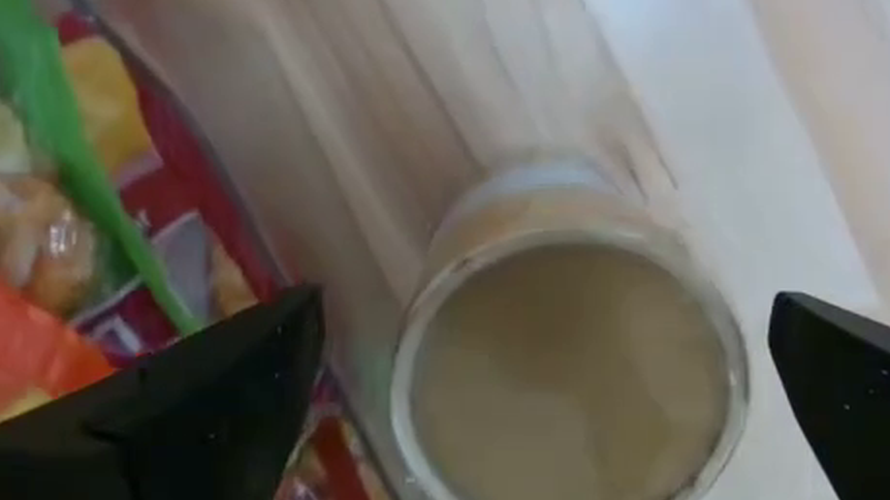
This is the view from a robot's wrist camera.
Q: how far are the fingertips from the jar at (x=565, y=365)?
My estimate: 1.0cm.
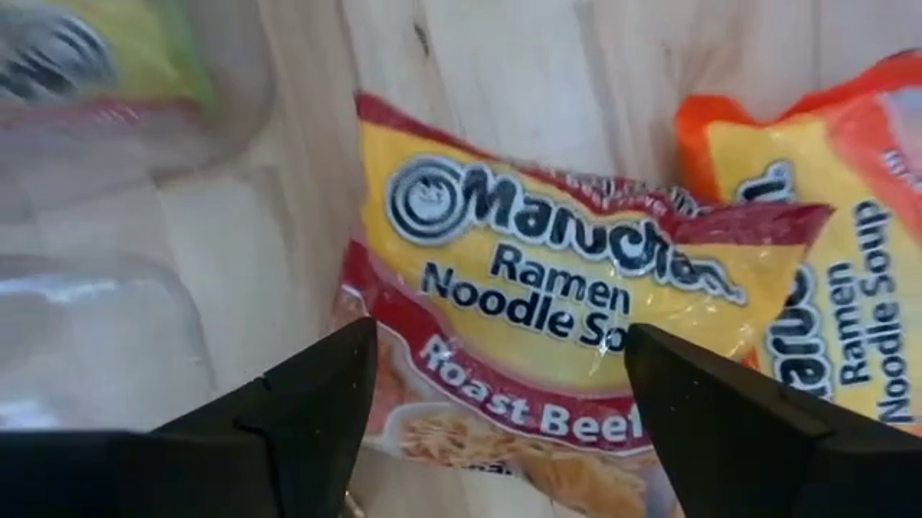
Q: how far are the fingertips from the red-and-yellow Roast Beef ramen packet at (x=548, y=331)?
My estimate: 1.3cm.
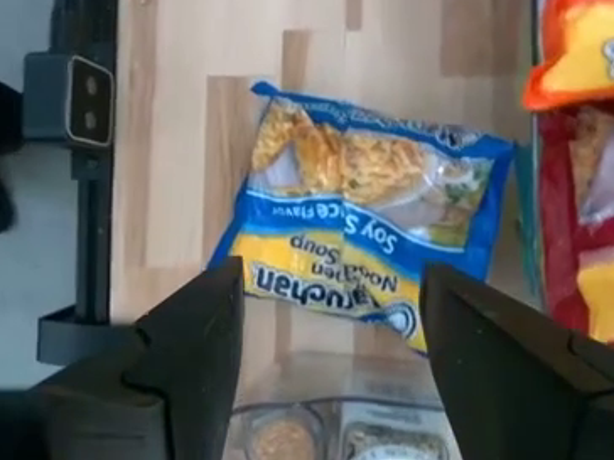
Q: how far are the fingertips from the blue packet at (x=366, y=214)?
My estimate: 15.0cm.
